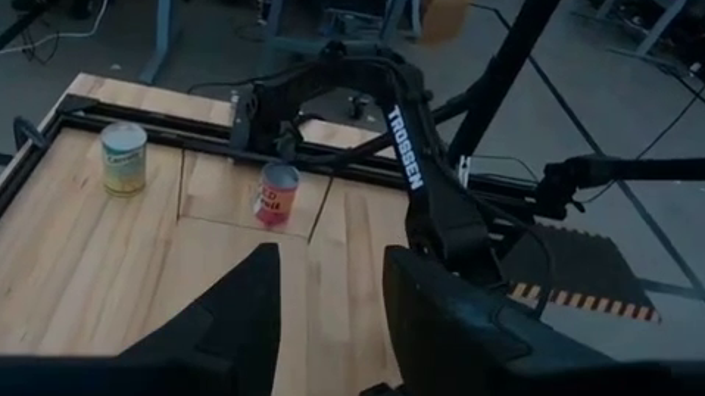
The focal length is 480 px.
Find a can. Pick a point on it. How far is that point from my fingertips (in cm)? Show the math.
Where the fingertips would meet: pixel (341, 271), depth ≈ 11.0 cm
Can: pixel (122, 134), depth ≈ 73.7 cm
Forward = object depth - fingertip depth = 73.7 - 11.0 = 62.7 cm
Right of the fingertips ≈ -28.0 cm
Down from the fingertips ≈ -10.2 cm
Straight-line distance = √(forward² + right² + down²) = √(62.7² + (-28.0)² + (-10.2)²) = 69.4 cm
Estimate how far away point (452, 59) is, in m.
3.729
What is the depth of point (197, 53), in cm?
300.0
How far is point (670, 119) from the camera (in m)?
3.852
